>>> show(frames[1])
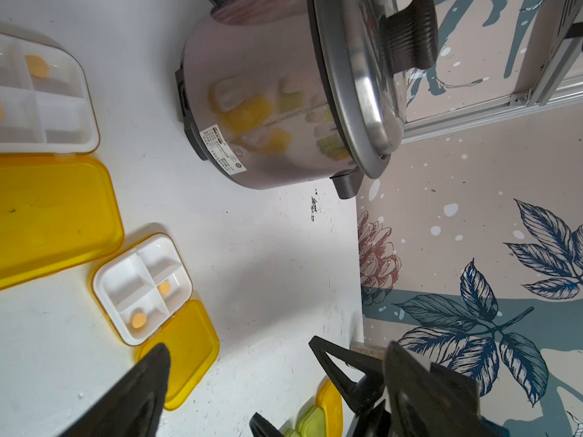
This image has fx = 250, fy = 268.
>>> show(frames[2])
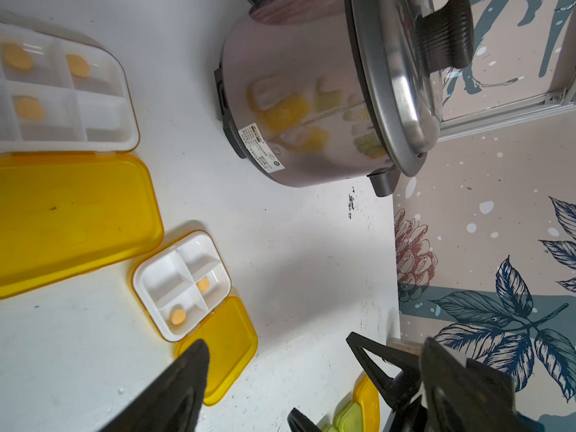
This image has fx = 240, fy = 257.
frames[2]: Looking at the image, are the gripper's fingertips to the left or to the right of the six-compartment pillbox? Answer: right
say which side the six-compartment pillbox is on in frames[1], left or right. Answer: left
